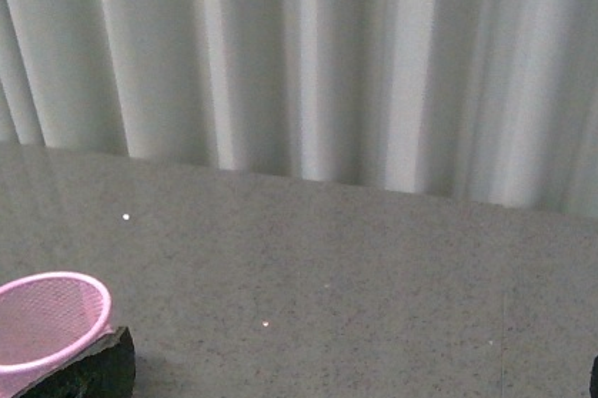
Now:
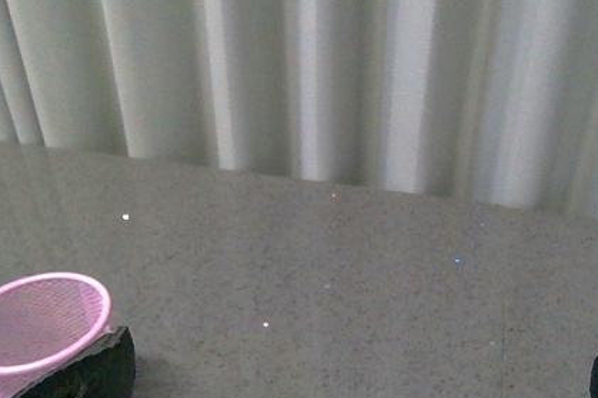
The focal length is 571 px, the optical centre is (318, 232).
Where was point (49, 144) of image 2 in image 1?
[49, 144]
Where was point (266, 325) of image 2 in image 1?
[265, 325]
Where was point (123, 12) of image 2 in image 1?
[123, 12]
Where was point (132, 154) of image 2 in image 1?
[132, 154]
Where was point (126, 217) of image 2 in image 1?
[126, 217]
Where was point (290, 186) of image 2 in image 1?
[290, 186]
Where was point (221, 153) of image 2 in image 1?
[221, 153]
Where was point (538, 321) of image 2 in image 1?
[537, 320]
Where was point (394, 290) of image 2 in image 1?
[394, 289]
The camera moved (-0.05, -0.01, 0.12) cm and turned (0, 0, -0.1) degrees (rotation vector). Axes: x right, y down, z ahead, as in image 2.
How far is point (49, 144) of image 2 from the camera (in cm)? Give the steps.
In image 1: (49, 144)
Lens distortion: small
Without the rotation = (49, 144) rotated by (0, 0, 0.1) degrees = (49, 144)
Disparity in x = 49 - 49 = 0 px, too small to triangulate
Depth by eye ≈ 80.0 cm
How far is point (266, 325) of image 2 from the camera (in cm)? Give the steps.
In image 1: (265, 325)
Lens distortion: small
Without the rotation = (265, 325) rotated by (0, 0, 0.1) degrees = (265, 325)
Disparity in x = 265 - 266 = -1 px, too small to triangulate
Depth by eye ≈ 47.9 cm
